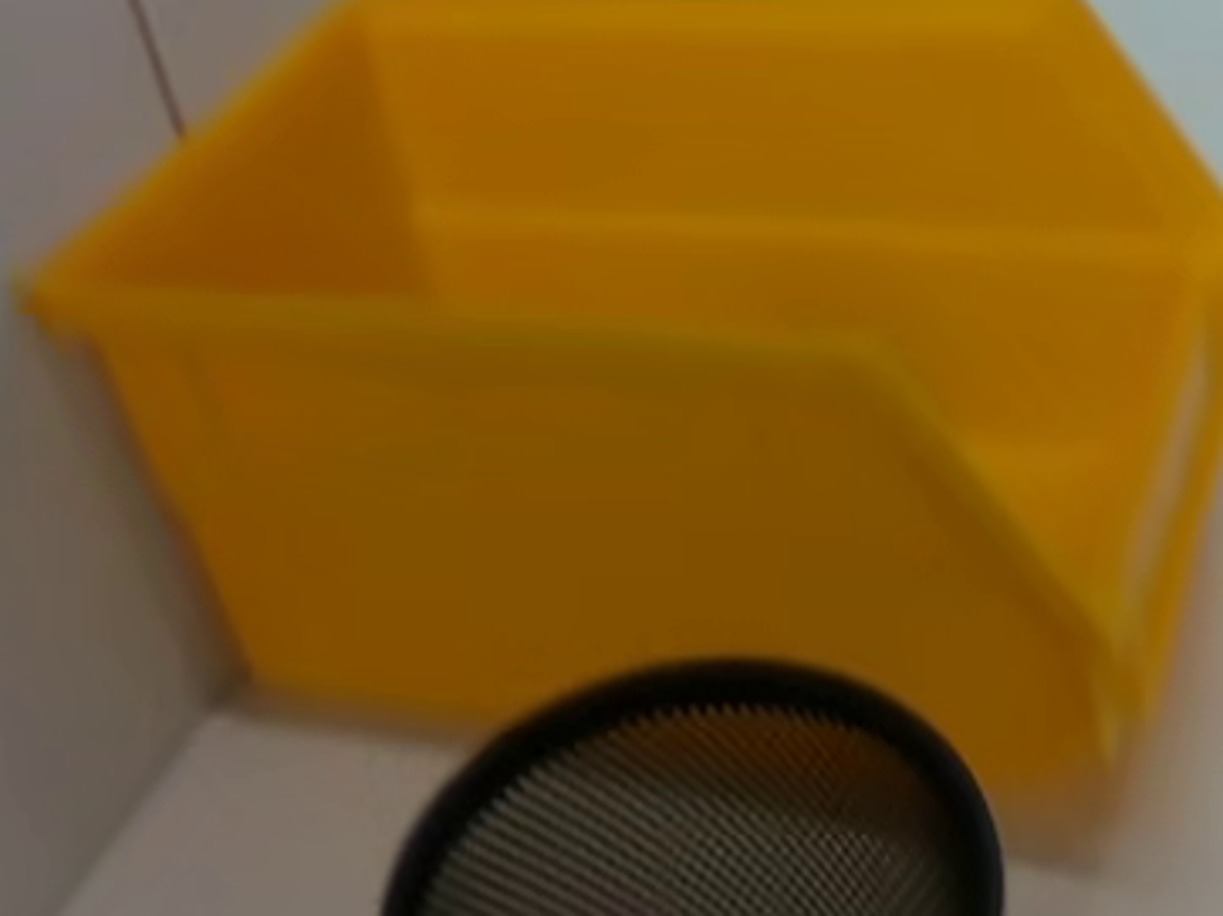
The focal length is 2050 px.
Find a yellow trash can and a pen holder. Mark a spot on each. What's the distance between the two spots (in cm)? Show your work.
Yellow trash can: at (670, 380), depth ≈ 35.7 cm
Pen holder: at (701, 866), depth ≈ 31.5 cm
Offset in the image plane ≈ 7.2 cm
Depth offset = 35.7 - 31.5 = 4.2 cm
Straight-line distance = sqrt(offset in the image plane^2 + depth offset^2) = sqrt(7.2^2 + 4.2^2) = 8.3 cm
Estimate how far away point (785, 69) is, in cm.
46.2
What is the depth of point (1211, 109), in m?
0.620
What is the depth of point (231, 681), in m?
0.482
